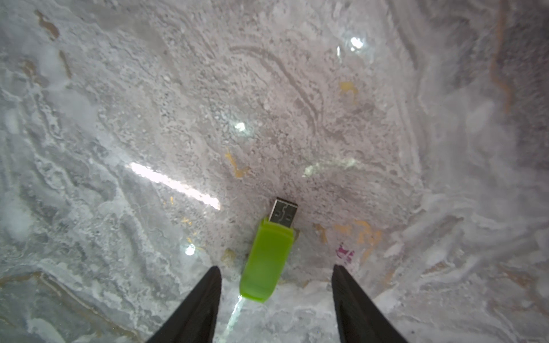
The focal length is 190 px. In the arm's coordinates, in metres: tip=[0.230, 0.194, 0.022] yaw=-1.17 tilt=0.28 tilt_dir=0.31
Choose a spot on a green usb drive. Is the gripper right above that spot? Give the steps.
Green usb drive: pixel (268, 260)
Where the gripper would land: (275, 271)
Gap right in the picture ≈ -0.004 m
Gap up in the picture ≈ 0.006 m
Picture right, in the arm's axes = (cos(yaw), sin(yaw)) = (cos(-1.17), sin(-1.17)) = (0.390, -0.921)
Picture up, in the arm's axes = (-sin(yaw), cos(yaw)) = (0.921, 0.390)
Move = gap right * picture right + gap up * picture up = -0.004 * (0.390, -0.921) + 0.006 * (0.921, 0.390) = (0.004, 0.006) m
Target = tip + move = (0.230, 0.194) + (0.004, 0.006) = (0.234, 0.200) m
Length of the move = sqrt(0.004^2 + 0.006^2) = 0.007 m
Lined up (within 0.02 m)? 0.007 < 0.02, so yes
